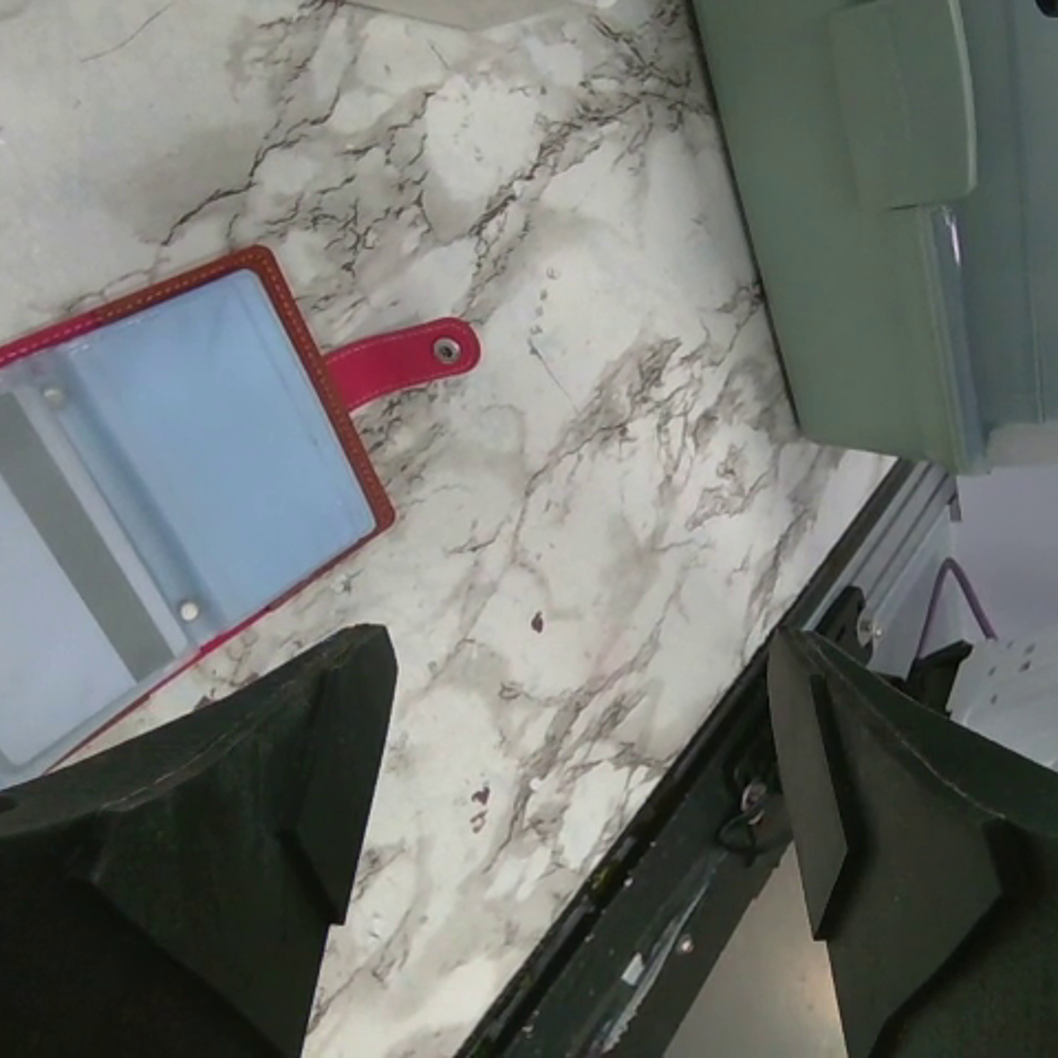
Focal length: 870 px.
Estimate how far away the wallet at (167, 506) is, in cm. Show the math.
True size ≈ 10.3 cm
Edges: (89, 310), (222, 642)
Size in pixels = sqrt((222 - 89)^2 + (642 - 310)^2) = 358 px
Depth = focal length * true size / size in pixels = 870 * 10.3 / 358 = 25.0 cm
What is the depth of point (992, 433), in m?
0.488
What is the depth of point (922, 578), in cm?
77.2
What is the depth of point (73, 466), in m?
0.231
